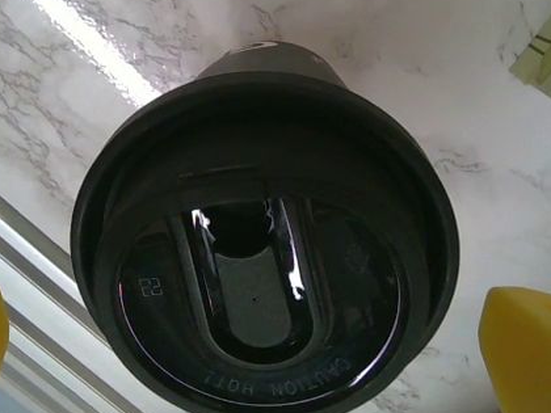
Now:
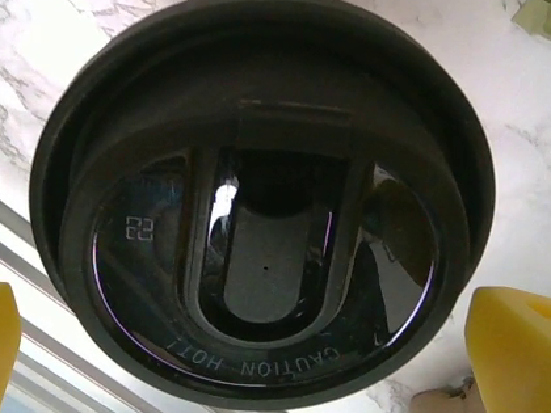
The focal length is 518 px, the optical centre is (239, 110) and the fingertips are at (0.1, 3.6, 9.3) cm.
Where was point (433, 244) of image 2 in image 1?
[394, 263]
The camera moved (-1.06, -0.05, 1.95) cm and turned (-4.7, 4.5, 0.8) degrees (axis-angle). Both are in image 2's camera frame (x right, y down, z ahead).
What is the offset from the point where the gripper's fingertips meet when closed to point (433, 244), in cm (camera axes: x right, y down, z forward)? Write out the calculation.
Match in image 1: (394, 263)
Lens distortion: small
With the camera's turn undone = (394, 263) rotated by (4.7, -4.5, -0.8) degrees = (350, 213)
Parallax in x = 350 - 433 = -83 px
Pixels from centre = 350 - 239 = 111 px
Depth = (focal length * move right - pixels from centre * move ahead) / parallax = (518 * (-1.06) - 111 * 1.95) / (-83) = (-549.08 - 216.45) / (-83) = -765.53 / (-83) = 9.2 cm
Right of the camera = (x - centre x) * depth / focal length = (433 - 239) * 9.2 / 518 = 3.4 cm
Down from the camera = (y - centre y) * depth / focal length = (244 - 110) * 9.2 / 518 = 2.4 cm
Offset = (right, down, depth) - fingertips = (3.4, 2.4, 9.2) - (0.1, 3.6, 9.3) = (3.3, -1.2, -0.1) cm
Would the fingertips close on that exact spot? maybe
